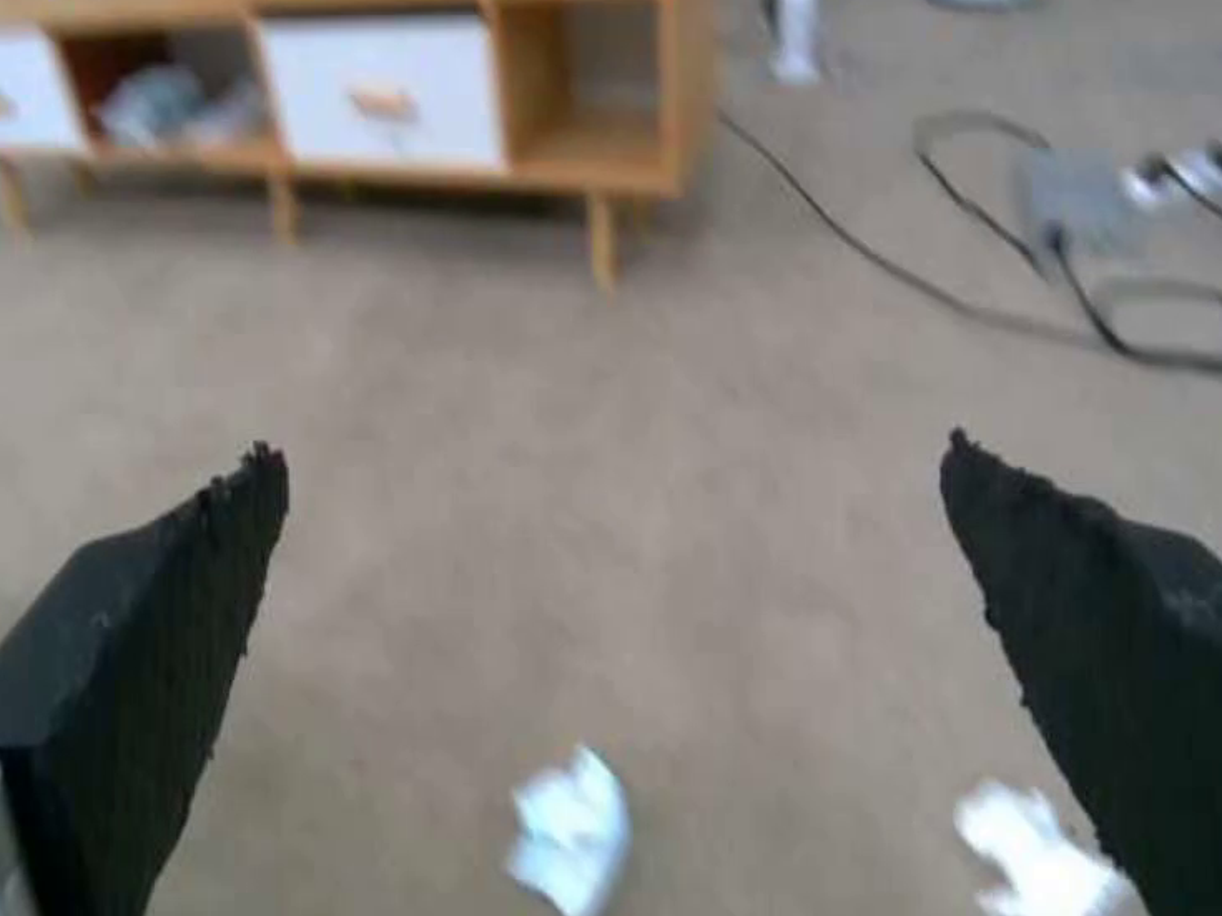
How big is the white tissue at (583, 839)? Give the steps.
Actual size ≈ 12.0 cm
Edges: (521, 788), (620, 869)
Size in the image = √((620 - 521)² + (869 - 788)²) = 128 px
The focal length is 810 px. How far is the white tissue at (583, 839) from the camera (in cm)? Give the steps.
Depth = focal length · actual size / size in the image = 810 · 12.0 / 128 = 75.9 cm
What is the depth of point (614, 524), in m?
1.02
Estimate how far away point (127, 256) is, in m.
1.76
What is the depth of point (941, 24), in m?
2.11
